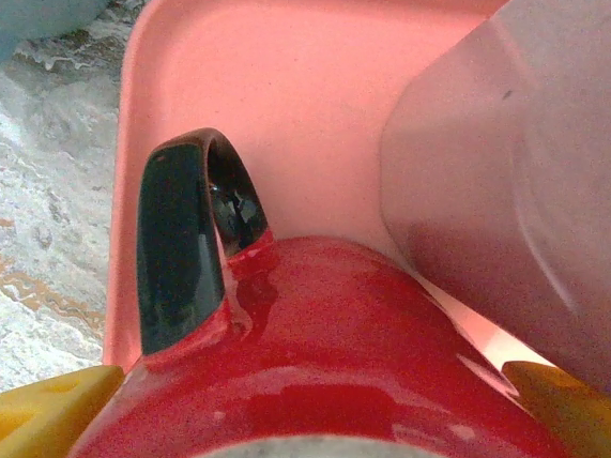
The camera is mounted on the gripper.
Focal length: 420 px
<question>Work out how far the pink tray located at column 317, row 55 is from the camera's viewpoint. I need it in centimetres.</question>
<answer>Its depth is about 12.2cm.</answer>
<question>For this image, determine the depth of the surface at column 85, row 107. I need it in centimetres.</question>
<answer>Maybe 12.8cm.</answer>
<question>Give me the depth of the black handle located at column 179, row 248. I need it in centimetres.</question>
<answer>About 6.4cm from the camera.</answer>
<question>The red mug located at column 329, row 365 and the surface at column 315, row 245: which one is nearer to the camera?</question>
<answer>The red mug located at column 329, row 365 is closest.</answer>
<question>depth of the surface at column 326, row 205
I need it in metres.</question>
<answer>The camera is 0.127m from the surface at column 326, row 205.</answer>
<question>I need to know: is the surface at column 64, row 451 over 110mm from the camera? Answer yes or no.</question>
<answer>No</answer>
